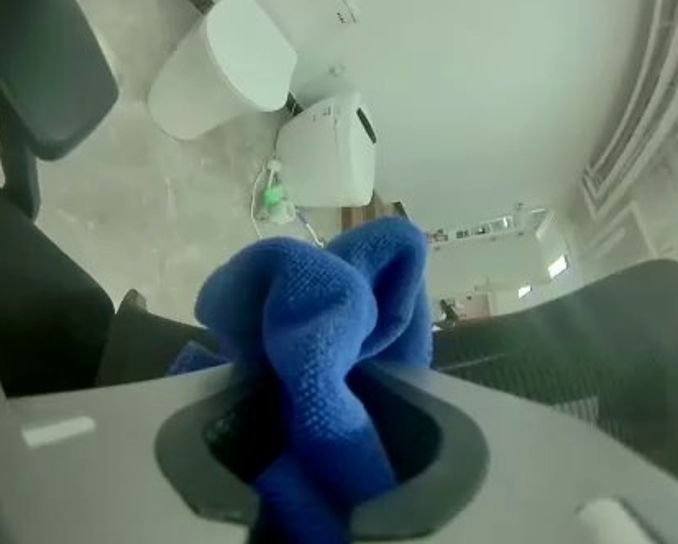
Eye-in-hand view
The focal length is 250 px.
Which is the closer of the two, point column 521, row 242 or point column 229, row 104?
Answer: point column 229, row 104
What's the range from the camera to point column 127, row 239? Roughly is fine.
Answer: 23 in
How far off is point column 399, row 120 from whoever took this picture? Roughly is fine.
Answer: 62 in
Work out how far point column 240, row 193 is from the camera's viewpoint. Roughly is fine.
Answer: 41 in
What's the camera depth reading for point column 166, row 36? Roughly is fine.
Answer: 24 in
